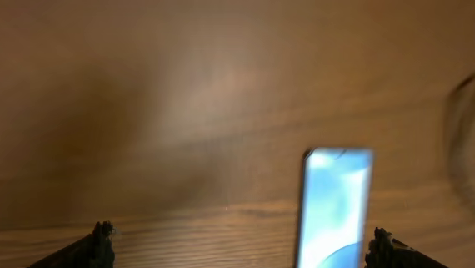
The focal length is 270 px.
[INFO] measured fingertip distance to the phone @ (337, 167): 0.21 metres
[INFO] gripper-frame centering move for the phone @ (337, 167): right 0.10 metres and down 0.07 metres
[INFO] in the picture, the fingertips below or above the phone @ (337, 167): below
